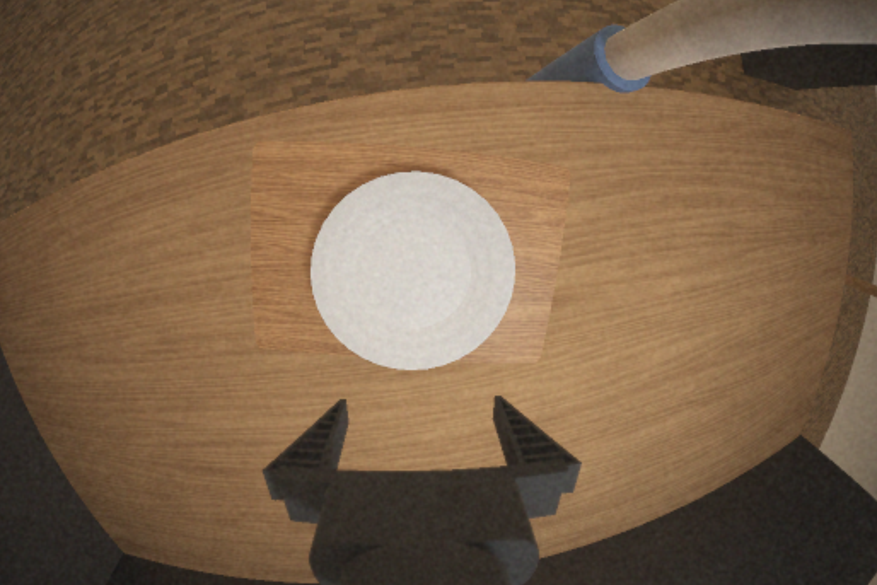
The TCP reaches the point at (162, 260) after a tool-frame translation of 0.334 m left, 0.016 m up and 0.276 m forward.
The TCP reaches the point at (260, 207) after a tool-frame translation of 0.183 m left, 0.075 m up and 0.282 m forward.
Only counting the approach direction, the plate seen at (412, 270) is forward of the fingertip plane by 0.289 m.
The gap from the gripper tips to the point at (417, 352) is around 0.301 m.
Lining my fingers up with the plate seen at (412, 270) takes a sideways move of 0.006 m left.
